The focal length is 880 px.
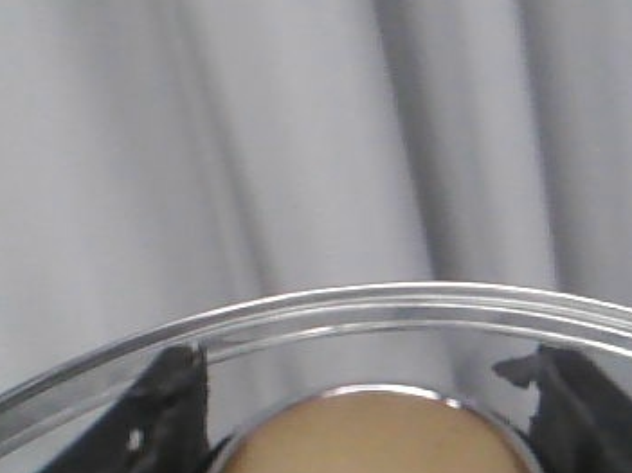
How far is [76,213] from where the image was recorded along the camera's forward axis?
515 mm

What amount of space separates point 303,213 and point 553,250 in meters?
0.202

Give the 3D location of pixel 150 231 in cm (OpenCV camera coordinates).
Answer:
(-9.7, -0.3, 53.2)

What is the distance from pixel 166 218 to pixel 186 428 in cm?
44.7

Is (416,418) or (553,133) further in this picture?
(553,133)

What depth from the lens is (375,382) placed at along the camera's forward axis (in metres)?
0.102

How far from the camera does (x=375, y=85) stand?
571 millimetres

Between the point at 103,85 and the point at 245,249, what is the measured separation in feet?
0.444

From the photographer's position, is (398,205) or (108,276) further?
(398,205)

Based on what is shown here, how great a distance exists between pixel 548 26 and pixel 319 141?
0.196 m

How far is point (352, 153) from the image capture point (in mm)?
568

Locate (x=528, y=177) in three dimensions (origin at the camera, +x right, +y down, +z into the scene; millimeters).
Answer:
(148, -41, 610)

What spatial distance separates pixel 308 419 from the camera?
9.8 centimetres

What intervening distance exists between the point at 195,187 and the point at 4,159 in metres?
0.108

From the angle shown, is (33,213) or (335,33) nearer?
(33,213)

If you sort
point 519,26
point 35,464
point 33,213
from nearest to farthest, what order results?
point 35,464
point 33,213
point 519,26

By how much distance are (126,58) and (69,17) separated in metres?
0.038

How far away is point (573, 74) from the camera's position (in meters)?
0.633

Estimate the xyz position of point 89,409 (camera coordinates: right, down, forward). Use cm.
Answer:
(-2.6, 2.0, 10.5)

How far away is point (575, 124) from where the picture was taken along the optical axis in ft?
2.105

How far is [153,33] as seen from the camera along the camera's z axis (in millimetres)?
527

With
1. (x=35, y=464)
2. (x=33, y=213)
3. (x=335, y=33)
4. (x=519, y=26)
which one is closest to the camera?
(x=35, y=464)

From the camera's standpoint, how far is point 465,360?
0.211 m
